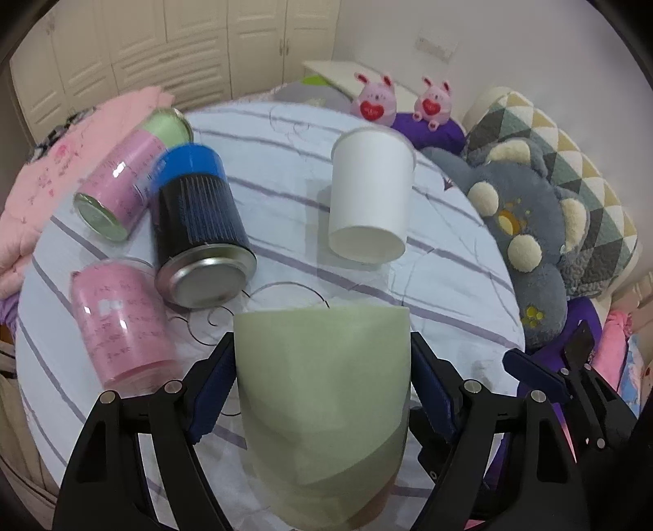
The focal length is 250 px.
From this vantage point, how far off is the blue-black can @ (196, 221)? No need to be exact.
125 mm
How far does the pink-green can @ (127, 180) lie from the point of view of this shot? No need to be exact.
151 mm
Could you estimate how far the pale green cup @ (327, 392) is from the camera? No need to be exact.
78 mm
Taking depth into account, what's the distance between the point at (305, 351) and the white paper cup @ (369, 196)? No need to be exact.
108 mm
Taking 500 mm as the threshold, is the round striped table @ (449, 286) beyond it from the camera?
no
For the white paper cup @ (369, 196) and the pink cup @ (118, 323), how much farther from the camera is the first? No need to be exact.
56 mm
